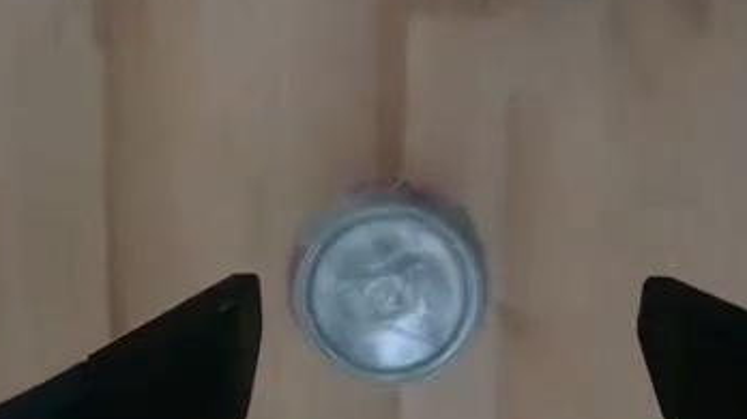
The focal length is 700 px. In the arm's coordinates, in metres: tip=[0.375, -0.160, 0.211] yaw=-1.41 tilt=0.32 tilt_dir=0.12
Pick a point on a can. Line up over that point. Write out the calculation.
Can: at (385, 273)
Going straight down, the gripper lands at: (424, 247)
Error right in the picture ≈ -0.011 m
Error up in the picture ≈ -0.008 m
Picture right, in the arm's axes = (cos(yaw), sin(yaw)) = (cos(-1.41), sin(-1.41)) = (0.160, -0.987)
Picture up, in the arm's axes = (-sin(yaw), cos(yaw)) = (0.987, 0.160)
Move = error right × picture right + error up × picture up = -0.011 × (0.160, -0.987) + (-0.008) × (0.987, 0.160) = (-0.010, 0.010) m
New position = tip + move = (0.375, -0.160) + (-0.010, 0.010) = (0.365, -0.150) m
Length of the move = √((-0.010)² + 0.010²) = 0.014 m
Already lined up (within 0.02 m)? 0.014 < 0.02, so yes
